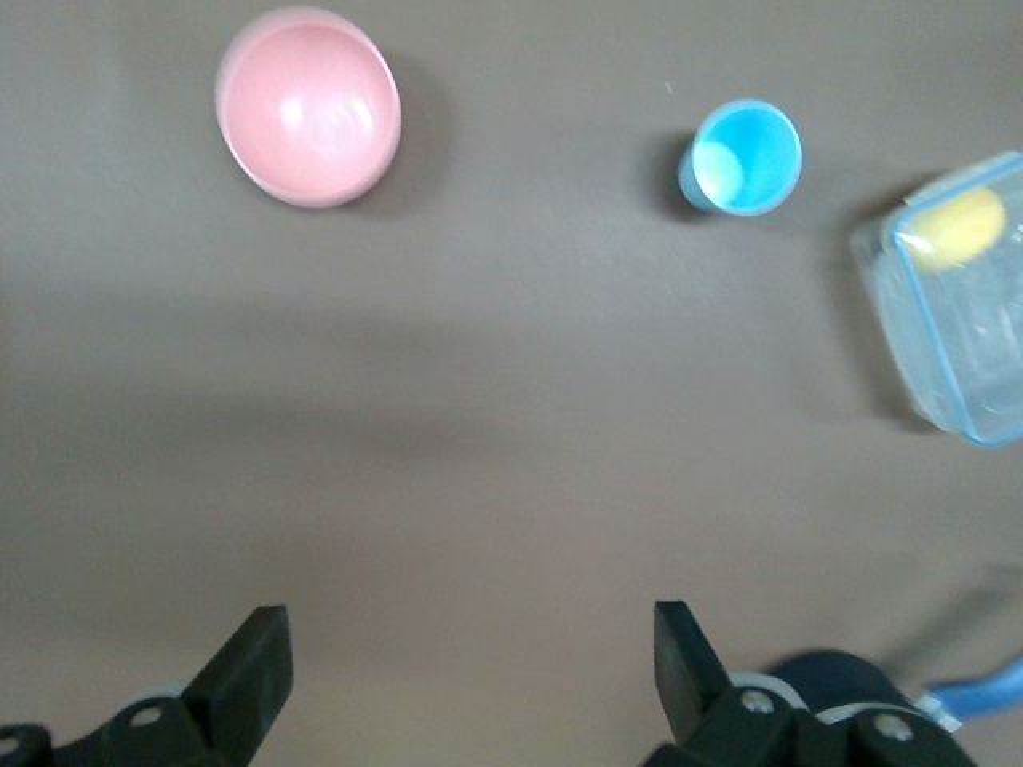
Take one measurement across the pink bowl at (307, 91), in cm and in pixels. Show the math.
Actual size ≈ 13.3 cm
Edge pixels: (228, 146), (387, 67)
Apparent size = sqrt((387 - 228)^2 + (146 - 67)^2) = 178 px
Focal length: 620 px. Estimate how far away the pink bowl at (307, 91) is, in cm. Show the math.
Depth = focal length * actual size / apparent size = 620 * 13.3 / 178 = 46.3 cm
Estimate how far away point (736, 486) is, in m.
0.564
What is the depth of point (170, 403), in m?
0.548
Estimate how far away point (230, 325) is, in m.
0.538
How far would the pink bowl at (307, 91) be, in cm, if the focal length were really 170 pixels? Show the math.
Depth = focal length * actual size / apparent size = 170 * 13.3 / 178 = 12.7 cm
